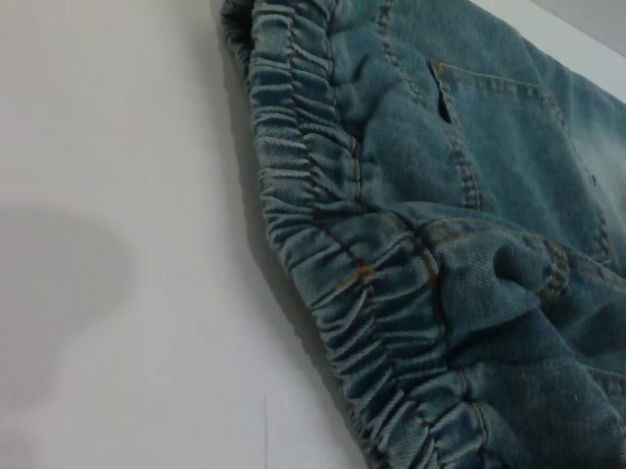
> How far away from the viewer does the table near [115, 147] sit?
Around 20.7 cm
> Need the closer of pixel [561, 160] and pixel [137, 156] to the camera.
Pixel [137, 156]
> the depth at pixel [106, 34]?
Around 22.4 cm
